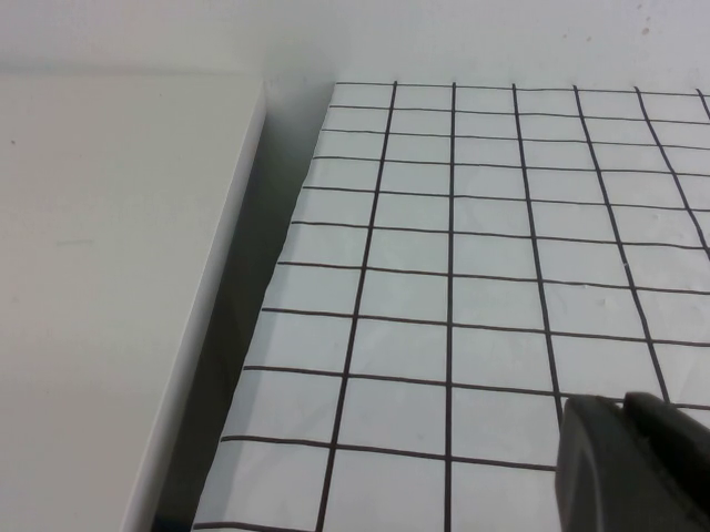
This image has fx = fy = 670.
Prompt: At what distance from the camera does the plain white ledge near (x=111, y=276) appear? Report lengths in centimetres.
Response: 38.2 cm

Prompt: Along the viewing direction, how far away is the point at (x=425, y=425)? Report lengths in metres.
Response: 0.296 m

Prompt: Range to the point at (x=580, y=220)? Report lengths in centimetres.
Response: 41.5 cm

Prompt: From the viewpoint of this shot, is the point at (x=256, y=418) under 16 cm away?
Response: no

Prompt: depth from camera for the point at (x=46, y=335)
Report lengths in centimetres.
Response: 34.6 cm

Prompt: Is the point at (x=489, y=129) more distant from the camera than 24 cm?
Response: yes

